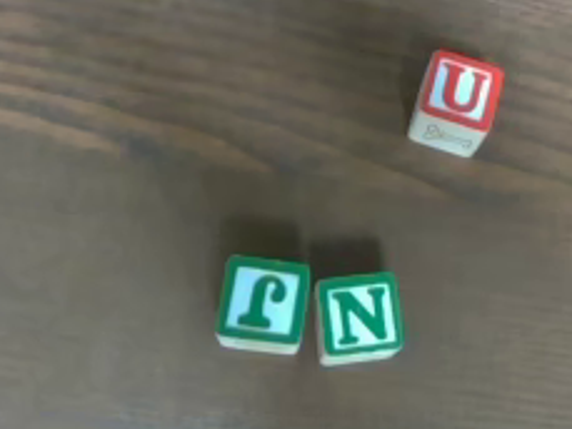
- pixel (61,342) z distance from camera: 12.8 inches
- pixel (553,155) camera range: 13.8 inches
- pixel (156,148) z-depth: 13.7 inches
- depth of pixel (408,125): 13.9 inches
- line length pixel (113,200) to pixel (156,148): 1.1 inches
